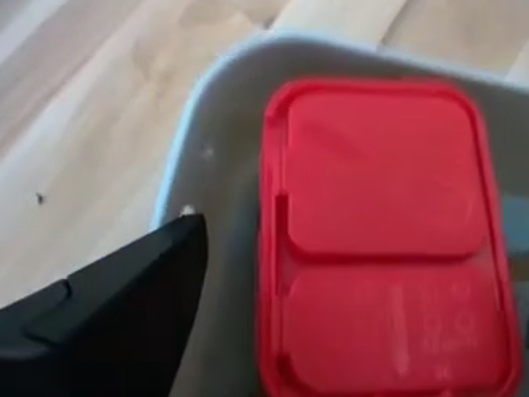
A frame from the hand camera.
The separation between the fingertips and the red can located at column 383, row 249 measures 0.015 metres.
